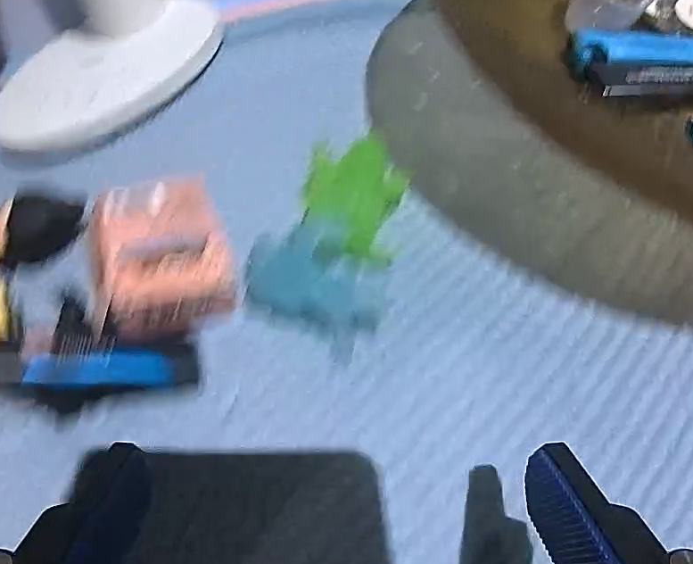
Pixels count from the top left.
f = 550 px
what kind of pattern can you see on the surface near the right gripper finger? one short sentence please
it has thin diagonal stripes or ridges running across it.

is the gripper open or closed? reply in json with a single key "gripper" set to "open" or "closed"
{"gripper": "open"}

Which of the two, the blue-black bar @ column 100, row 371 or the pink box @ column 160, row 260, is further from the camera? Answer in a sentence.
Between the blue-black bar @ column 100, row 371 and the pink box @ column 160, row 260, the object deeper in the scene is the pink box.

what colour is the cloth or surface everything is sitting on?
light blue

